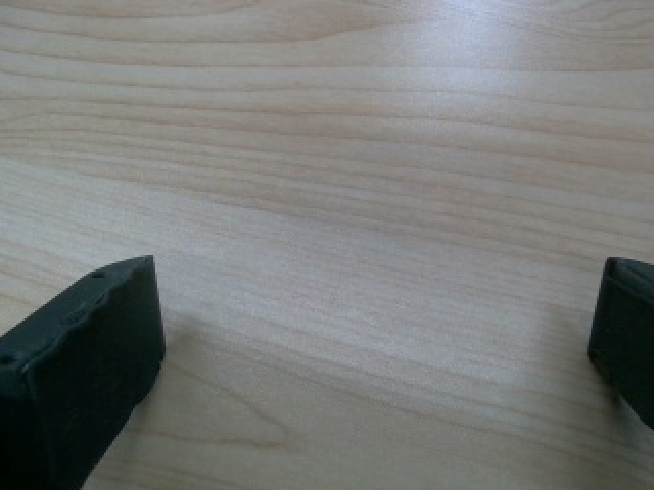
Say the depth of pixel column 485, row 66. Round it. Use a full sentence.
The camera sees pixel column 485, row 66 at a depth of 5 in.
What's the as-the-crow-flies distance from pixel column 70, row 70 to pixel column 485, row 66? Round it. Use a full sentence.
Measured point to point, pixel column 70, row 70 and pixel column 485, row 66 are 5 in apart.
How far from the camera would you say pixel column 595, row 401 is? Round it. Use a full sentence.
From where the picture was taken, pixel column 595, row 401 is about 4 in away.
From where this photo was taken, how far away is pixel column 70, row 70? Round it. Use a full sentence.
Pixel column 70, row 70 is at a depth of 5 in.
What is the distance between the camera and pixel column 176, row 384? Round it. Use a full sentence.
From the viewpoint of this photo, pixel column 176, row 384 is 4 in away.
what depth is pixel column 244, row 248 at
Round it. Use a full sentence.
The estimated depth of pixel column 244, row 248 from the camera is 4 in.
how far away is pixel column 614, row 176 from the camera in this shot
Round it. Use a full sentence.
Seen from the camera, pixel column 614, row 176 lies at a depth of 5 in.
